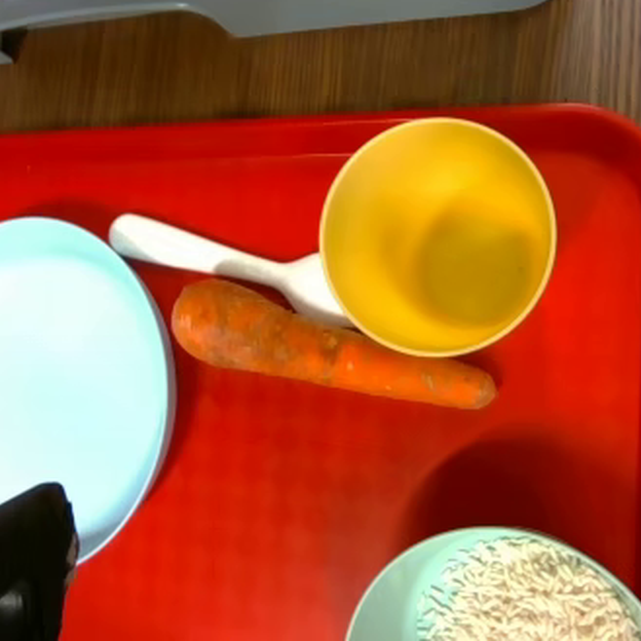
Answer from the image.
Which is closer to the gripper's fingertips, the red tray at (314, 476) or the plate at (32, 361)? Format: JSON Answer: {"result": "red tray"}
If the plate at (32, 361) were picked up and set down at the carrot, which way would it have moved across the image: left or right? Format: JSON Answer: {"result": "right"}
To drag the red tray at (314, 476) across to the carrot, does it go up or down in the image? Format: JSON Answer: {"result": "up"}
